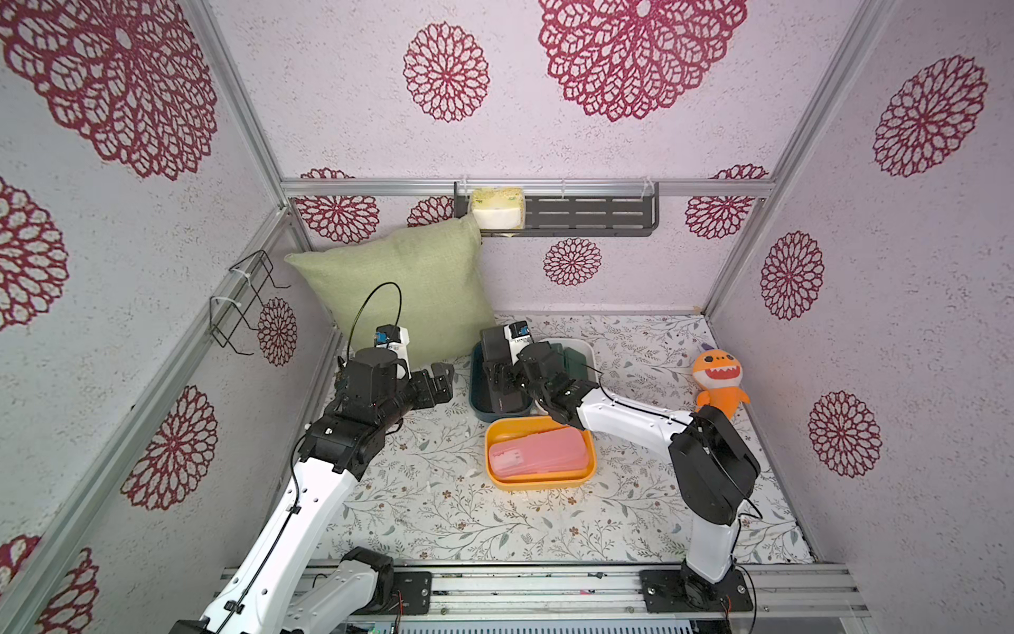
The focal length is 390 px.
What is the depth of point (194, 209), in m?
0.705
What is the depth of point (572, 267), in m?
1.172
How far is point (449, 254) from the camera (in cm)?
87.3
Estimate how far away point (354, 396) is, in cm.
52.5
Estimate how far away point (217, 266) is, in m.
0.767
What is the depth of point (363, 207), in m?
1.007
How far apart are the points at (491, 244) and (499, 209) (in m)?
0.196
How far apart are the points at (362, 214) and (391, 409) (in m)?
0.655
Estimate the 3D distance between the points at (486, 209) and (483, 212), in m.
0.010
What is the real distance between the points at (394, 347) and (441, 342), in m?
0.355
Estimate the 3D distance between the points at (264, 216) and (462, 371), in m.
0.605
